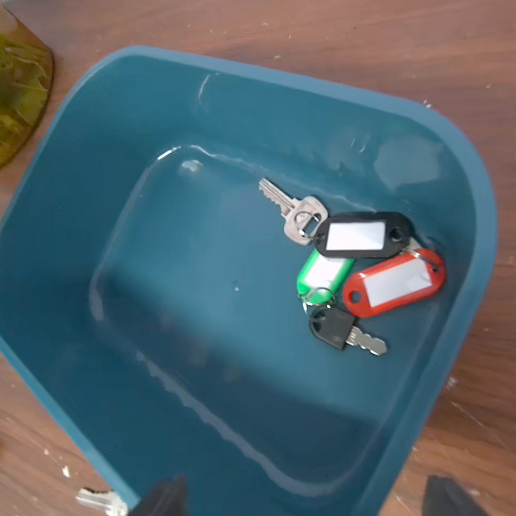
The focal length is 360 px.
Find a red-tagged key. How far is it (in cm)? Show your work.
Location: (400, 281)
Edge pixels: (344, 300), (444, 265)
Size in pixels = √((444 − 344)² + (300 − 265)²) = 106 px
Actual size ≈ 4.9 cm
Distance = focal length × actual size ÷ size in pixels = 360 × 4.9 ÷ 106 = 16.6 cm
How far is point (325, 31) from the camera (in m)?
0.242
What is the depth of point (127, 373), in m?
0.223
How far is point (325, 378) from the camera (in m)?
0.184
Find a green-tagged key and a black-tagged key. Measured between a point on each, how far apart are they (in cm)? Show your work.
Green-tagged key: at (322, 276), depth ≈ 18.8 cm
Black-tagged key: at (350, 234), depth ≈ 18.6 cm
Offset across the image ≈ 2.5 cm
Depth offset = 18.8 − 18.6 = 0.2 cm
Straight-line distance = √(offset across the image² + depth offset²) = √(2.5² + 0.2²) = 2.5 cm
